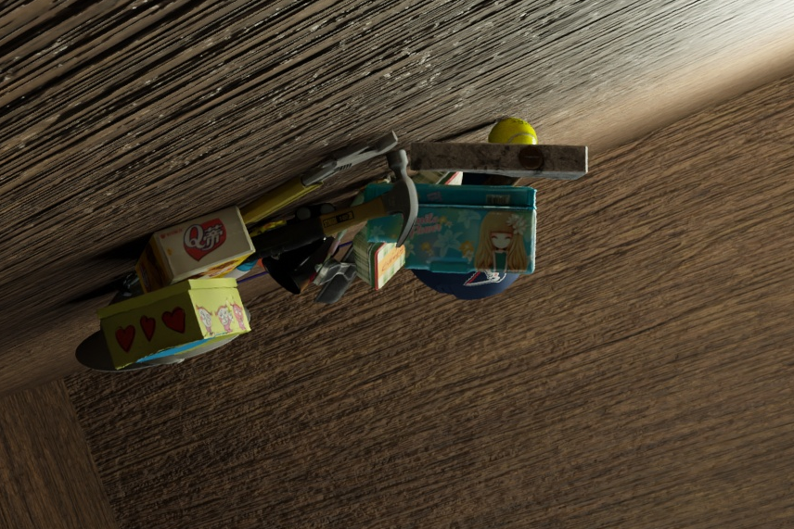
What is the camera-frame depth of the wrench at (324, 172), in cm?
99.4
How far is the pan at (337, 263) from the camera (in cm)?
135.7
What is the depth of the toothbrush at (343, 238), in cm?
130.8
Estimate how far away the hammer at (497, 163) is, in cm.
119.5
